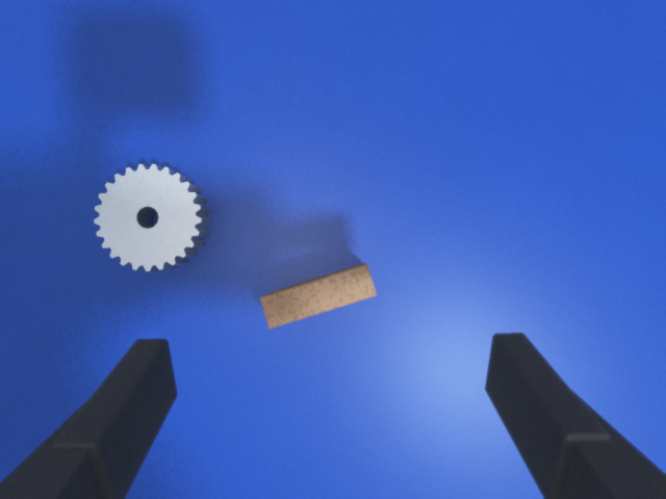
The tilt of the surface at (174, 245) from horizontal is 0 deg.
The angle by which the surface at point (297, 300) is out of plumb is 90 deg.
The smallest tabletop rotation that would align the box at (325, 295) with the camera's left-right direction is 17 deg.
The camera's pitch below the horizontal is 89 deg.
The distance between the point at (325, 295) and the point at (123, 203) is 113 millimeters.
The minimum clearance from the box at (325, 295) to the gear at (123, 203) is 44 millimeters.
